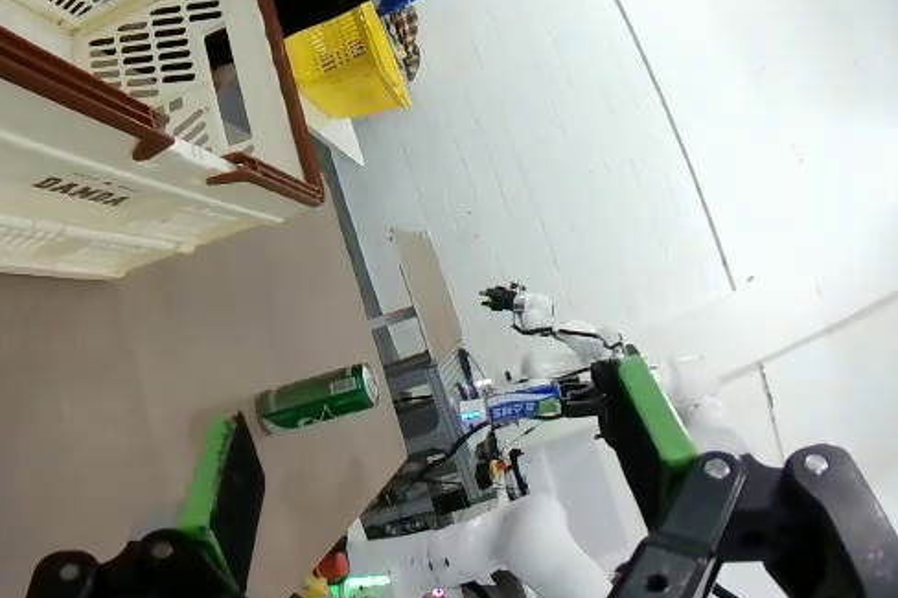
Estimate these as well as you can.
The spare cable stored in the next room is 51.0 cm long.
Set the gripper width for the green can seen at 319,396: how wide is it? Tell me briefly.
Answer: That'd be about 5.3 centimetres.
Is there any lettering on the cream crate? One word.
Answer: Yes
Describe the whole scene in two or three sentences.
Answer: A black gripper with green-edged fingers is near a brown tabletop, where a green can lies beside a cream crate with brown trim. A yellow basket is in the background over a pale floor. White robot arms and assorted equipment are visible beyond the table edge.
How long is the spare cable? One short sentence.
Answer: The spare cable is 51.0 cm long.
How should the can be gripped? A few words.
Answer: Gently around its middle, without crushing
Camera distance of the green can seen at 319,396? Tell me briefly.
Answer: 69.1 centimetres from the camera.
